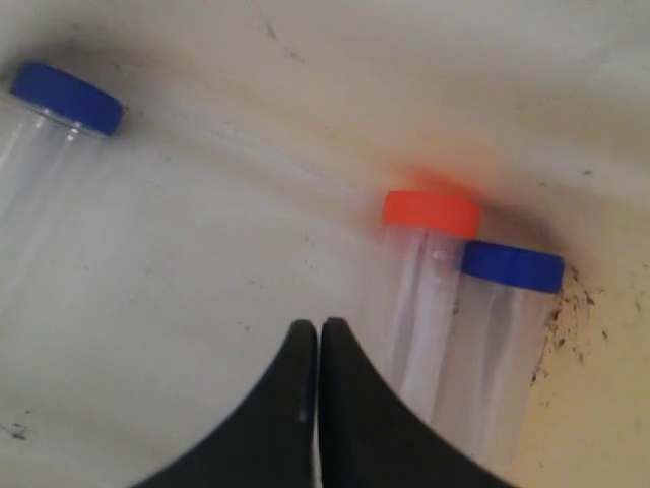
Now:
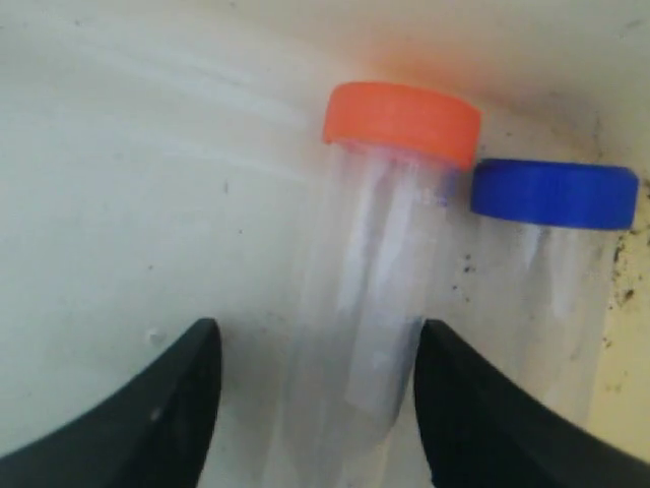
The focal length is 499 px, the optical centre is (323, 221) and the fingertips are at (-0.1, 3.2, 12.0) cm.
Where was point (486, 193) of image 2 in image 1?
[473, 262]
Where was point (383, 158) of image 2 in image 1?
[420, 234]
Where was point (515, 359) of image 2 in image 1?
[482, 372]
